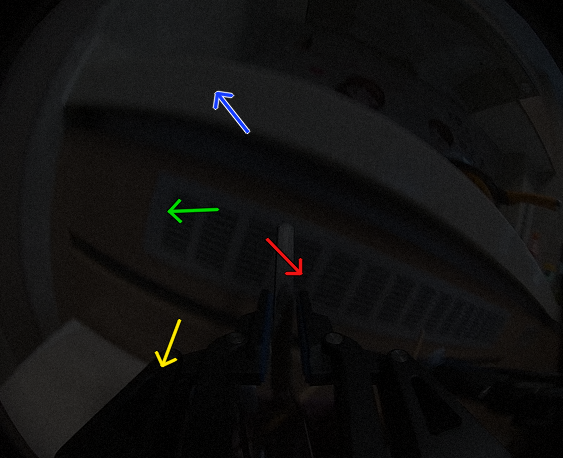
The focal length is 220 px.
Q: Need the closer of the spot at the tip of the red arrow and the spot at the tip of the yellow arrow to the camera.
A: spot at the tip of the yellow arrow
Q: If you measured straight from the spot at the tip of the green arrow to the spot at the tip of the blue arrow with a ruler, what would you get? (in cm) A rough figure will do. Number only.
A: 11
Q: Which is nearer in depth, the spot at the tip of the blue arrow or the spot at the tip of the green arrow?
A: spot at the tip of the blue arrow
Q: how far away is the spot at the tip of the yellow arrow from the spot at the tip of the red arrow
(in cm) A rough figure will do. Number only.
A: 14
